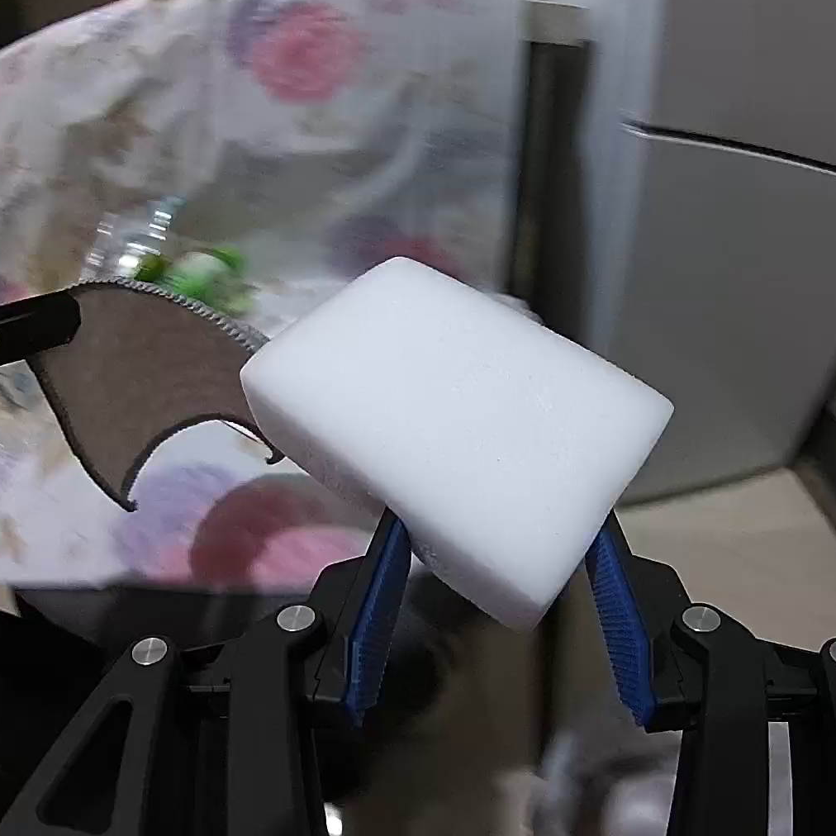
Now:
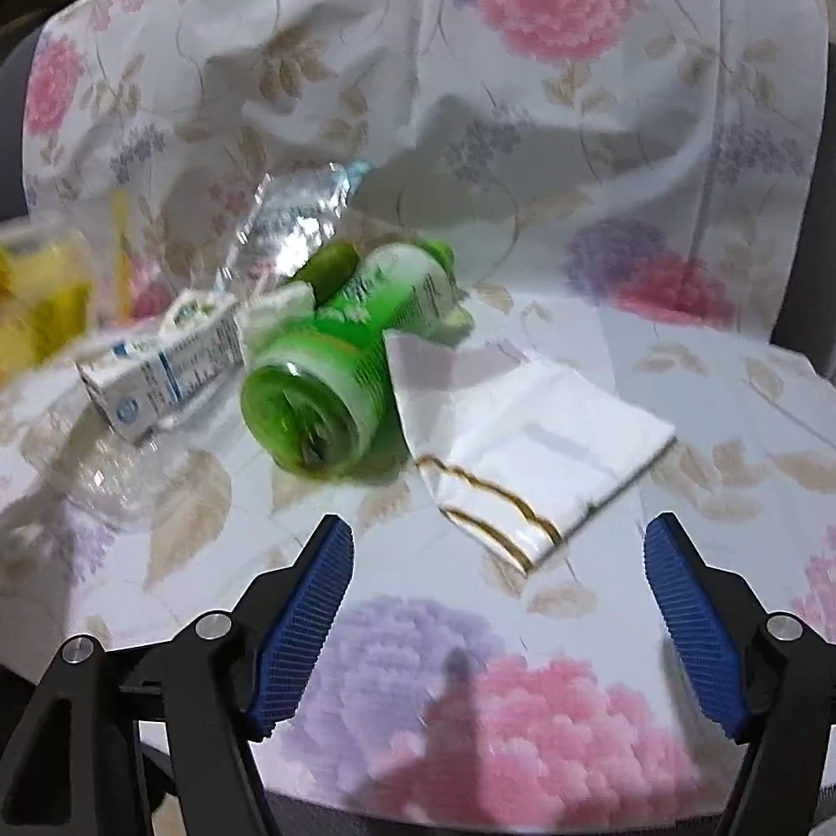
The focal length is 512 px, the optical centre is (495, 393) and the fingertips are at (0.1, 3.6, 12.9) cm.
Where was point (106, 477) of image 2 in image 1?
[8, 430]
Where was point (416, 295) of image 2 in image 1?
[207, 289]
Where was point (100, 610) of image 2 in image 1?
[8, 508]
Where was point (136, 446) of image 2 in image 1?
[26, 407]
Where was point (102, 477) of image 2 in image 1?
[5, 431]
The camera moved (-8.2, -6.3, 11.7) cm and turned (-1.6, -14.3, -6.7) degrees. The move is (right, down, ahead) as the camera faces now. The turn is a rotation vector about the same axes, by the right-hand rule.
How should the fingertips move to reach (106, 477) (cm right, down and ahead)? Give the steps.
Match in image 1: (8, 430)
Lens distortion: too large to triangulate
Depth by eye: about 21.5 cm
Right of the camera: about -21.0 cm
Down from the camera: about 4.6 cm
Offset = (right, down, depth) - fingertips = (-21.0, 4.6, 21.5) - (0.1, 3.6, 12.9) = (-21.1, 1.0, 8.6) cm
Between the fingers? no
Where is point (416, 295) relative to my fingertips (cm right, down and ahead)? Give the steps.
Match in image 1: (207, 289)
Lens distortion: too large to triangulate
Depth by eye: about 28.4 cm
Right of the camera: about -4.4 cm
Down from the camera: about -5.6 cm
Offset = (right, down, depth) - fingertips = (-4.4, -5.6, 28.4) - (0.1, 3.6, 12.9) = (-4.5, -9.2, 15.5) cm
Between the fingers? no
